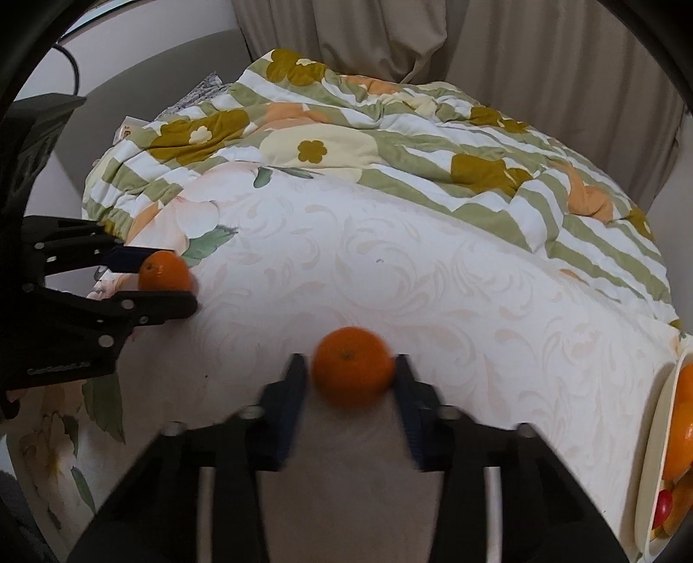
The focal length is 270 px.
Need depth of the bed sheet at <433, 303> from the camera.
14.5 cm
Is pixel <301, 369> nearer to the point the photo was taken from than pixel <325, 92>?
yes
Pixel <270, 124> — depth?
59.7 cm
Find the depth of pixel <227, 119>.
62.6 cm
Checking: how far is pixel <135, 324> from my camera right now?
10.3 cm
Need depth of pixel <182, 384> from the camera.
12.4 cm
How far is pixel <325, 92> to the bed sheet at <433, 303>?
81.1 cm
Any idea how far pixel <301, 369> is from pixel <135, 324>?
9.0 cm
